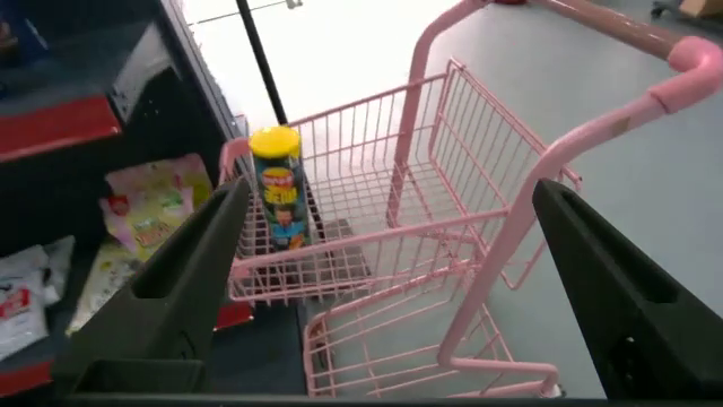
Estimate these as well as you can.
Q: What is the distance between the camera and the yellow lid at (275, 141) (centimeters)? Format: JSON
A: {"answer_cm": 49.6}
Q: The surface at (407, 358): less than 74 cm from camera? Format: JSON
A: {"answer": false}
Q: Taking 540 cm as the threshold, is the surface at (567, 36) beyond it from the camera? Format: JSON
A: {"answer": false}
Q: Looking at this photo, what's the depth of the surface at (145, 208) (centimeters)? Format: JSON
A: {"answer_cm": 63.6}
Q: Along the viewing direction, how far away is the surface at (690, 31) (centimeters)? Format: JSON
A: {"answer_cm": 215.1}
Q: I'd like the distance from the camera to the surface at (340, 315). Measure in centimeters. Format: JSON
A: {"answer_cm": 114.3}
